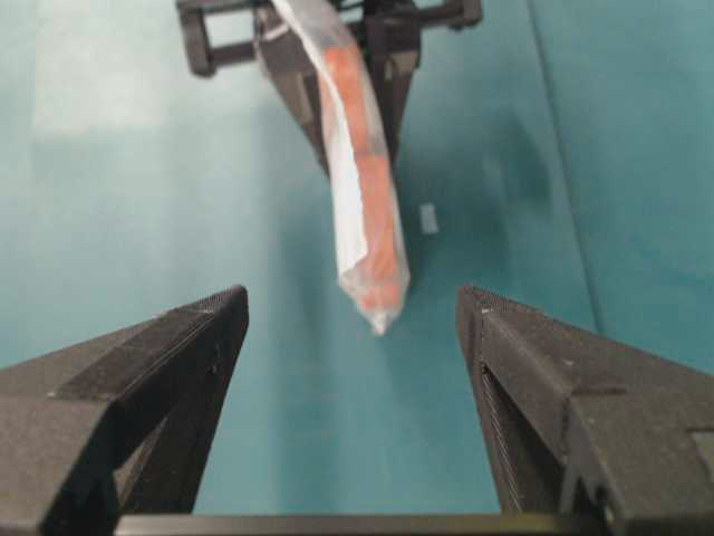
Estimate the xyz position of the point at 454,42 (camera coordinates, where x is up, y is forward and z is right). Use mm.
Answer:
(146, 452, 64)

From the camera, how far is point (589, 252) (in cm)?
41.0

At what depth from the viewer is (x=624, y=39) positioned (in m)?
0.445

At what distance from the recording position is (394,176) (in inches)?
17.06

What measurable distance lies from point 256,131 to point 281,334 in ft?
0.418

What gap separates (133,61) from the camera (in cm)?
46.8

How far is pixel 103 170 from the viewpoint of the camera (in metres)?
0.449

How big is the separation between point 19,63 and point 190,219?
0.167m

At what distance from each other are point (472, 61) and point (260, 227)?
0.166 metres

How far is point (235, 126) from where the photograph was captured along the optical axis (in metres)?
0.448

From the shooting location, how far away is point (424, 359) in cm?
40.5

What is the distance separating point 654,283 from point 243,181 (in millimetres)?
244

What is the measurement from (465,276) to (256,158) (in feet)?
0.476

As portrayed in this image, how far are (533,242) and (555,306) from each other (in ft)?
0.126

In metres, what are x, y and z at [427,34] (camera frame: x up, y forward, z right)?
(0.153, 0.457, 0.047)

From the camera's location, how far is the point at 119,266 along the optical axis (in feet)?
1.414

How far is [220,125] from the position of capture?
449mm

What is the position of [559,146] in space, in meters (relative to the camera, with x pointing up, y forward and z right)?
(0.077, 0.429, 0.122)
